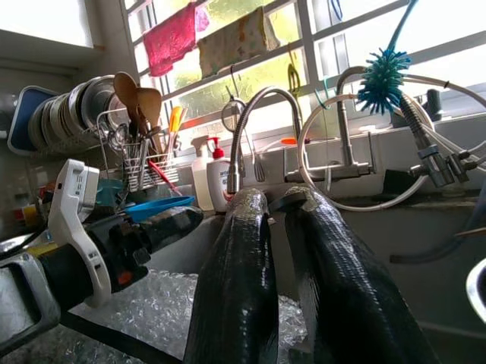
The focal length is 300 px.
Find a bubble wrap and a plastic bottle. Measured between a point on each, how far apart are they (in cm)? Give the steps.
Bubble wrap: pixel (150, 311), depth ≈ 21.6 cm
Plastic bottle: pixel (218, 167), depth ≈ 76.8 cm
Difference in the image plane ≈ 12.0 cm
Depth difference = 76.8 − 21.6 = 55.2 cm
Distance = √(difference in the image plane² + depth difference²) = √(12.0² + 55.2²) = 56.5 cm
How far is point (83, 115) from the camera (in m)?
0.854
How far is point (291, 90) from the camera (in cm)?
69.9
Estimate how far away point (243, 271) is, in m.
0.061
